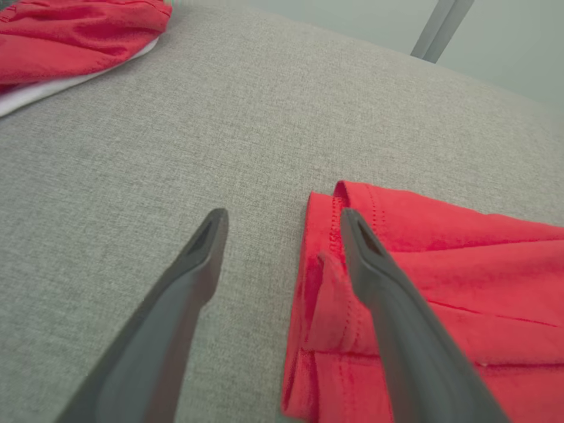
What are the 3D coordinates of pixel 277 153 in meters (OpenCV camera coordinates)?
(-0.003, -0.036, 0.176)

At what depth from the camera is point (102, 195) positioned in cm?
13.6

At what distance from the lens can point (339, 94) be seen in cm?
23.1

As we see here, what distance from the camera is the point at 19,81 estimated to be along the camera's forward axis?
148 millimetres

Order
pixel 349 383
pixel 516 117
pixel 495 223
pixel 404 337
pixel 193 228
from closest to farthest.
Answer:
pixel 404 337 → pixel 349 383 → pixel 193 228 → pixel 495 223 → pixel 516 117

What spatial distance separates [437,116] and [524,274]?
0.148 metres

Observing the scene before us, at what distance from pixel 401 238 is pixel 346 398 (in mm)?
79

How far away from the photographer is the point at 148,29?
0.662ft

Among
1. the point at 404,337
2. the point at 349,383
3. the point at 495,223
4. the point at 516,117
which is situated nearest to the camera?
the point at 404,337

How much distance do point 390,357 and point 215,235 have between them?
0.193ft

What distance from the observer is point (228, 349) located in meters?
0.115

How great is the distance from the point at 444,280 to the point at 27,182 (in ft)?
0.675

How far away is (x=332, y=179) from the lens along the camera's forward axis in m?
0.173

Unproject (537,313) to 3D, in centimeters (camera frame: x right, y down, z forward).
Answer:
(12.5, 5.0, 14.0)

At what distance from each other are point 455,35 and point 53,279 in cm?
77.6

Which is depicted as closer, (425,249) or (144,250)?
(144,250)

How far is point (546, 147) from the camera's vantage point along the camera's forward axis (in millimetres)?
258

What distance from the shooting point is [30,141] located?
0.473 ft

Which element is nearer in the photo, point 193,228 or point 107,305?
point 107,305

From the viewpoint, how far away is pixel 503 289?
0.477ft

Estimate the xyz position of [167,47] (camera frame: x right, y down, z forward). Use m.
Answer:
(-0.090, -0.129, 0.220)
